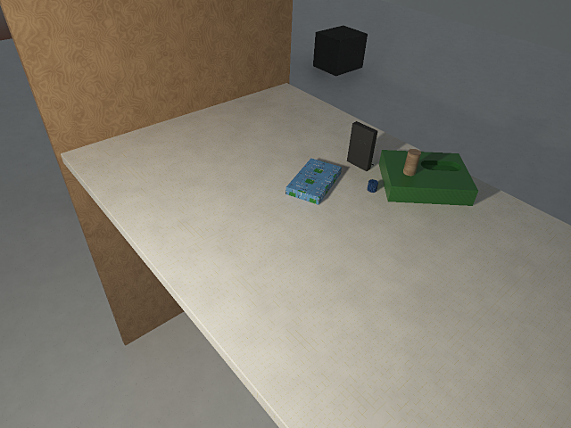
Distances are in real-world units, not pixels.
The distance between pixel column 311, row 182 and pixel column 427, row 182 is 267 millimeters.
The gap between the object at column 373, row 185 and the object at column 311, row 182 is 78 millimeters.
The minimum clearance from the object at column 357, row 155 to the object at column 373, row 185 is 66 millimeters.
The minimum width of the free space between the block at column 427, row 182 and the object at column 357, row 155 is 25 millimeters.
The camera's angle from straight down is 50°.
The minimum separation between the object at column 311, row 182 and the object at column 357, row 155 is 57 millimeters.
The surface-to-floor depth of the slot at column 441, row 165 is 13 millimeters.
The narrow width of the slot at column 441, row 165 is 43 millimeters.
